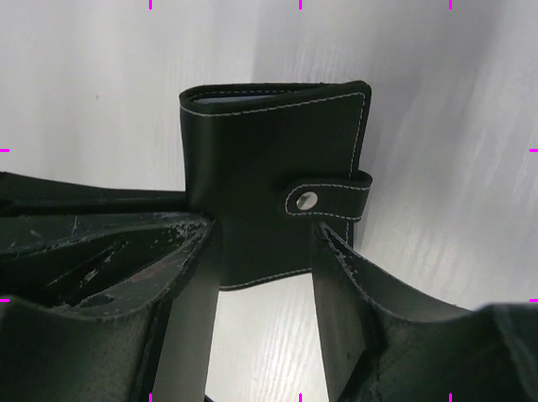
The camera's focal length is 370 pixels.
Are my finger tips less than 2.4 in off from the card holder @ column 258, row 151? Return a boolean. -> true
